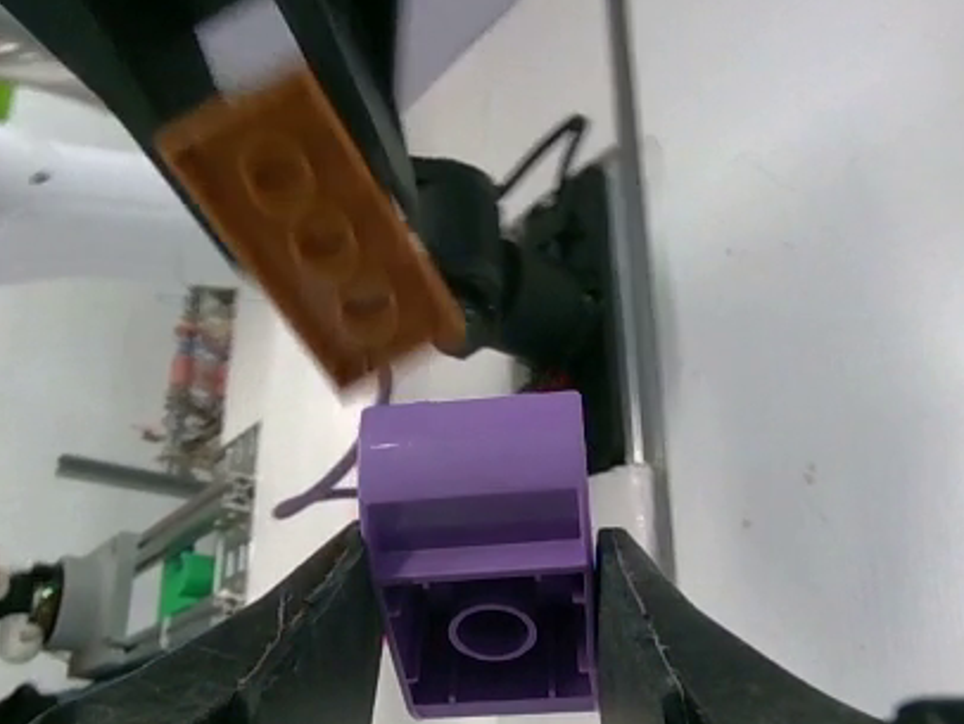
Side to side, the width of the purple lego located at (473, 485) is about 31 mm.
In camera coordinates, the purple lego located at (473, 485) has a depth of 126 mm.
